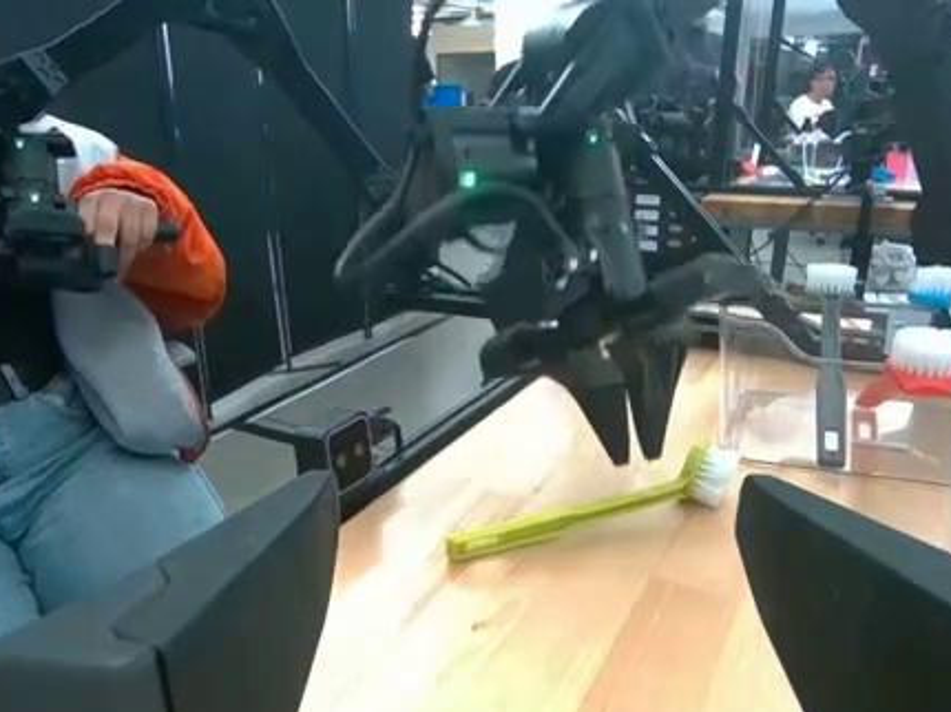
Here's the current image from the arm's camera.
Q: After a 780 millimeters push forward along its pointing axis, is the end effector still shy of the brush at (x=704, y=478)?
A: no
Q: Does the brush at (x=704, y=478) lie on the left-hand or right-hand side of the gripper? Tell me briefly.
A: The brush at (x=704, y=478) is positioned to the gripper's right.
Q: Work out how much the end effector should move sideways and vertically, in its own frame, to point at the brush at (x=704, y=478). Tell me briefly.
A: Move 141 millimeters right and 157 millimeters down.
